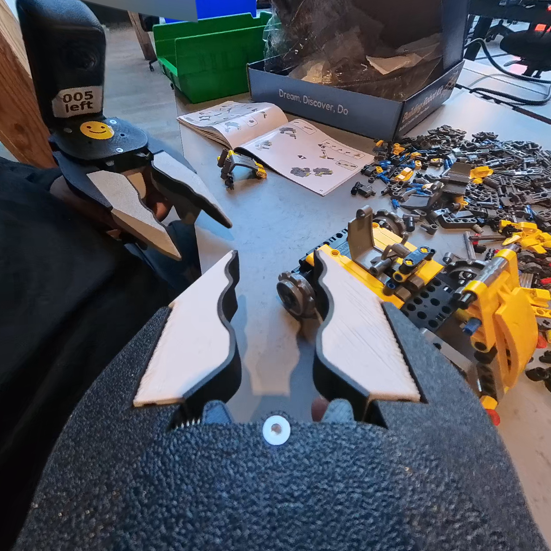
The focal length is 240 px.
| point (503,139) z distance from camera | 14.2 inches |
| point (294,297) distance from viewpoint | 7.2 inches |
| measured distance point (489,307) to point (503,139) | 16.2 inches |
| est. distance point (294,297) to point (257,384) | 2.7 inches |
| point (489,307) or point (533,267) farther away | Point (533,267) |
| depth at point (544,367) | 6.5 inches |
